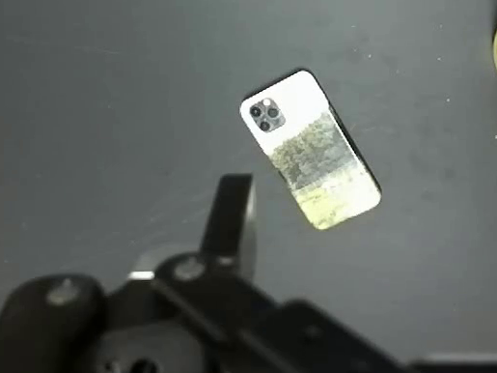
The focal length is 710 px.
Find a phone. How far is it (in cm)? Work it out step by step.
Pixel: (313, 150)
Edge pixels: (271, 85), (349, 218)
Size in the image = √((349 − 271)² + (218 − 85)²) = 154 px
Physical size ≈ 15.0 cm
Distance = focal length × physical size ÷ size in the image = 710 × 15.0 ÷ 154 = 69.2 cm
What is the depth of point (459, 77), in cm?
62.6
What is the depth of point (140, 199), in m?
0.697
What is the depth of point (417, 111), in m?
0.641
